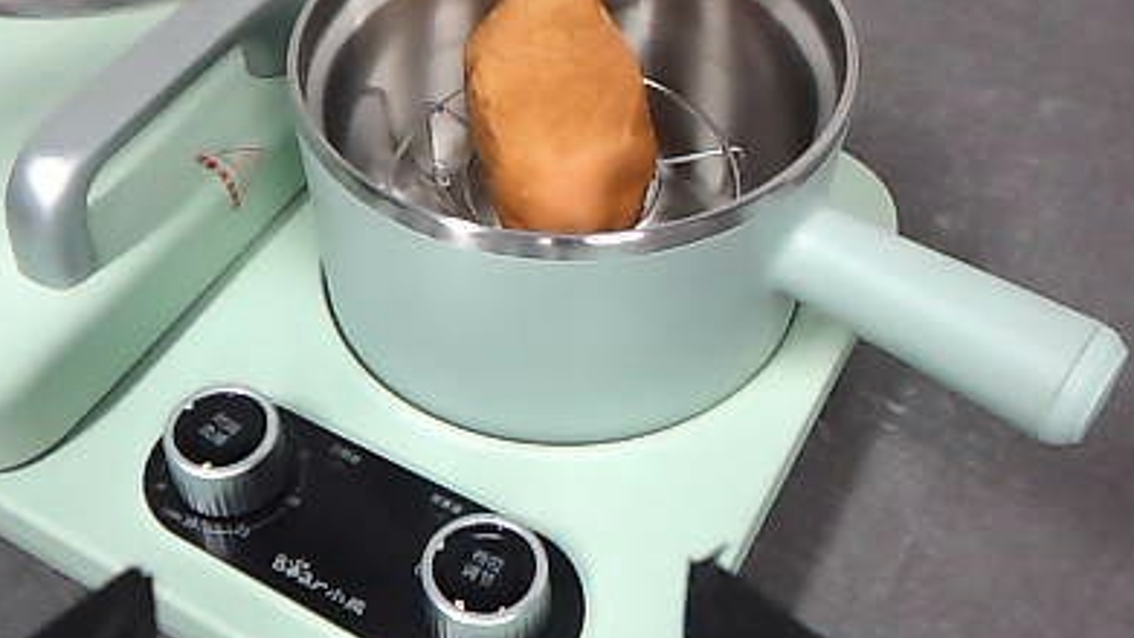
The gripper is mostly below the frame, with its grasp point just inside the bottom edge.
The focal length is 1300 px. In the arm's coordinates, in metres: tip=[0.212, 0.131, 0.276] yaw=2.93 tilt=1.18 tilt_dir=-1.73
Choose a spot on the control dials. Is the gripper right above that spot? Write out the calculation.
Control dials: pixel (482, 593)
Going straight down, the gripper lands: below the picture
Offset right in the picture ≈ -0.003 m
Offset up in the picture ≈ 0.117 m
Picture right, in the arm's axes = (cos(yaw), sin(yaw)) = (cos(2.93), sin(2.93)) = (-0.978, 0.210)
Picture up, in the arm's axes = (-sin(yaw), cos(yaw)) = (-0.210, -0.978)
Move = offset right * picture right + offset up * picture up = -0.003 * (-0.978, 0.210) + 0.117 * (-0.210, -0.978) = (-0.022, -0.115) m
Target = tip + move = (0.212, 0.131) + (-0.022, -0.115) = (0.190, 0.016) m
Length of the move = sqrt((-0.022)^2 + (-0.115)^2) = 0.117 m
Lined up (within 0.02 m)? 0.117 >= 0.02, so no
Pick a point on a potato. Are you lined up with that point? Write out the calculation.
Potato: pixel (561, 105)
Going straight down, the gripper lands: below the picture
Offset right in the picture ≈ 0.028 m
Offset up in the picture ≈ 0.224 m
Picture right, in the arm's axes = (cos(yaw), sin(yaw)) = (cos(2.93), sin(2.93)) = (-0.978, 0.210)
Picture up, in the arm's axes = (-sin(yaw), cos(yaw)) = (-0.210, -0.978)
Move = offset right * picture right + offset up * picture up = 0.028 * (-0.978, 0.210) + 0.224 * (-0.210, -0.978) = (-0.074, -0.213) m
Target = tip + move = (0.212, 0.131) + (-0.074, -0.213) = (0.138, -0.082) m
Length of the move = sqrt((-0.074)^2 + (-0.213)^2) = 0.225 m
Lined up (within 0.02 m)? 0.225 >= 0.02, so no
